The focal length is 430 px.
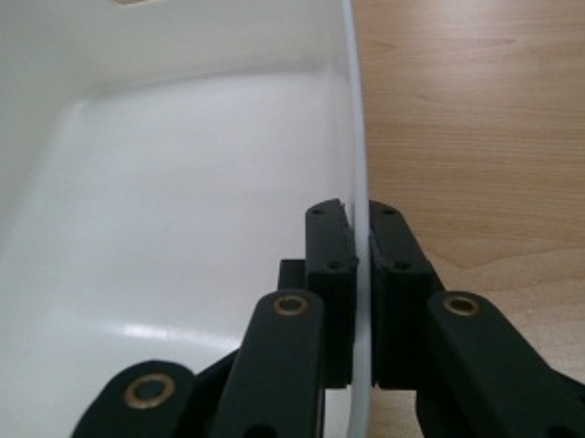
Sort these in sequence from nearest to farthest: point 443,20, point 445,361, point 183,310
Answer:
point 445,361 < point 183,310 < point 443,20

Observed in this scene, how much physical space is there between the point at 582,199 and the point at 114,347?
0.695ft

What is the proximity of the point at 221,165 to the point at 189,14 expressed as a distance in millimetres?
98

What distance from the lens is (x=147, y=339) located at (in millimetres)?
184

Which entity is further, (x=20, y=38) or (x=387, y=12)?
(x=387, y=12)

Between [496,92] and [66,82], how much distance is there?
27.0 centimetres

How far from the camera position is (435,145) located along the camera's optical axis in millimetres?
218

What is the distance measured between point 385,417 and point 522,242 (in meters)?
0.092

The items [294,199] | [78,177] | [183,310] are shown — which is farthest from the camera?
[78,177]

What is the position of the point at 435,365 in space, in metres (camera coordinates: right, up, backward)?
(0.023, -0.024, -0.069)

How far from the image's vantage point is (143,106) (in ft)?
0.933

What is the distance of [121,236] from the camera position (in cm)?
22.1

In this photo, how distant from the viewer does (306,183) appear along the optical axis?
215 millimetres

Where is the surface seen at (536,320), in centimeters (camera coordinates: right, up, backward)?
(9.2, -3.8, -15.8)

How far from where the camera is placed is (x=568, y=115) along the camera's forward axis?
0.212m

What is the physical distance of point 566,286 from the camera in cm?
16.3

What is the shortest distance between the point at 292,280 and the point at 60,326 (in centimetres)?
15.5

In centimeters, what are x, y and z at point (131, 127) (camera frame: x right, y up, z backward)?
(-10.0, 5.7, -27.3)

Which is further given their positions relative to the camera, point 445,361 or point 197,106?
point 197,106

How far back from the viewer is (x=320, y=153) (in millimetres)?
225

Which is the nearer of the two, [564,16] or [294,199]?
[294,199]

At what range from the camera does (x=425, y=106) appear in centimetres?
23.7

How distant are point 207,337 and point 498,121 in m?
0.178
